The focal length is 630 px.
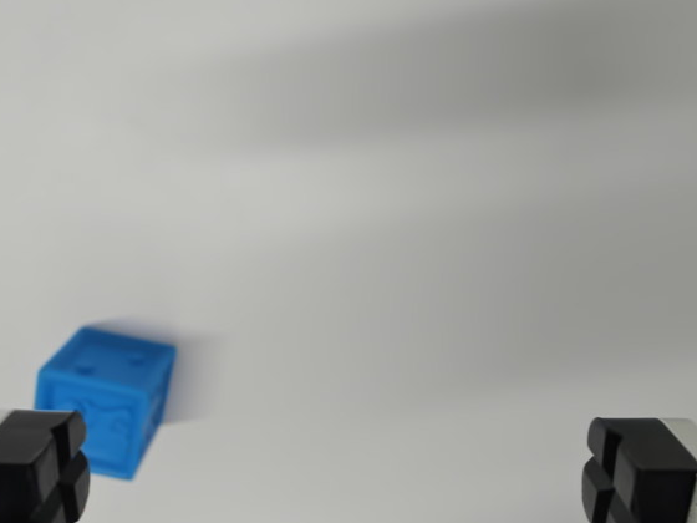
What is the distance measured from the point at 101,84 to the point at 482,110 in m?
0.190

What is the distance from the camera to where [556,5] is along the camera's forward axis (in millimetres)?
304

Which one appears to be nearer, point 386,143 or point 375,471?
point 386,143

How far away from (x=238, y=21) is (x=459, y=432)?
25.8 cm

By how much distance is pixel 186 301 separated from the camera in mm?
351

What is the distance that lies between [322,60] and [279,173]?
6.1 cm

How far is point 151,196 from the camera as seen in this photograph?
332 mm

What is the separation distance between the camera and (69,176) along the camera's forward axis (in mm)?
329

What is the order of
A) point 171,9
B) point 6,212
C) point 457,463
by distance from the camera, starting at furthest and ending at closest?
point 457,463, point 6,212, point 171,9

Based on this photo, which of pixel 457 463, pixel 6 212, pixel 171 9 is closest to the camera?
pixel 171 9

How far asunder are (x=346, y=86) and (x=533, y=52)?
0.304 ft

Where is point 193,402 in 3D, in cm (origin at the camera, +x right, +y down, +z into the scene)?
(-9.1, 8.3, 37.0)

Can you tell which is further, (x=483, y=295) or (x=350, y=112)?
(x=483, y=295)

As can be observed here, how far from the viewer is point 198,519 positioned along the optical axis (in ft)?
1.294

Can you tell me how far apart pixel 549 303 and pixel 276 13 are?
209 millimetres

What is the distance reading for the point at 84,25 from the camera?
1.007 feet

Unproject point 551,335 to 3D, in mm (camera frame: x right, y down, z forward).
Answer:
(115, 42, 356)

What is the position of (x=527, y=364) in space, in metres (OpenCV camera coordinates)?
(0.102, 0.059, 0.362)

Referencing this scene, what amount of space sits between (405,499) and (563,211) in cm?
19.9

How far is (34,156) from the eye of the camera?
12.84 inches

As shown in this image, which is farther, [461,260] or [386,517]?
[386,517]

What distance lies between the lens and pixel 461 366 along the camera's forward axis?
1.189ft

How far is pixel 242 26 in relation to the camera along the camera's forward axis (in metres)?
0.307
